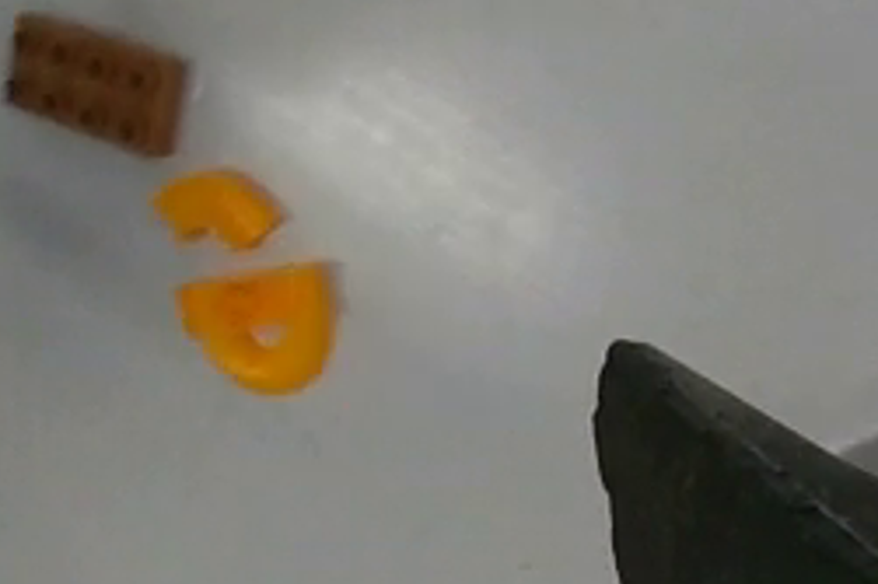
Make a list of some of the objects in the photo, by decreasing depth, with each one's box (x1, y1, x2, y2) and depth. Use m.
orange plastic piece: [154, 168, 283, 252], 0.420 m
orange plastic piece: [178, 262, 336, 395], 0.420 m

